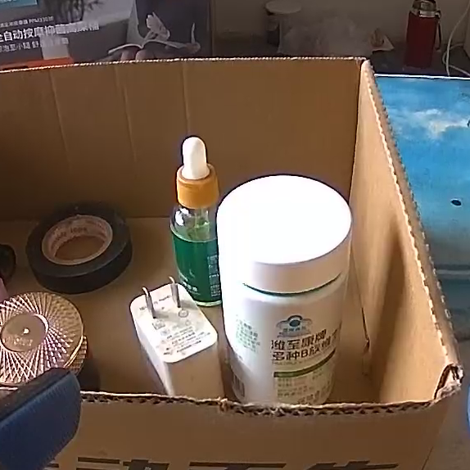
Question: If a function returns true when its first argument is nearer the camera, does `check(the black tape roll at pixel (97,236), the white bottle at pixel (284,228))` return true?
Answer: No.

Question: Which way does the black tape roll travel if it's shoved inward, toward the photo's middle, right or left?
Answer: Right.

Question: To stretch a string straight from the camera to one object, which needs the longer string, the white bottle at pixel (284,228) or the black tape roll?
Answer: The black tape roll.

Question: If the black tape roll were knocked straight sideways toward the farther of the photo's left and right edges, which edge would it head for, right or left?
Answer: Right.

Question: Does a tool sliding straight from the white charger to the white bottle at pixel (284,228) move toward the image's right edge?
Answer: Yes.

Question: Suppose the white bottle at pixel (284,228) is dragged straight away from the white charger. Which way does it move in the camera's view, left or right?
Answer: Right.

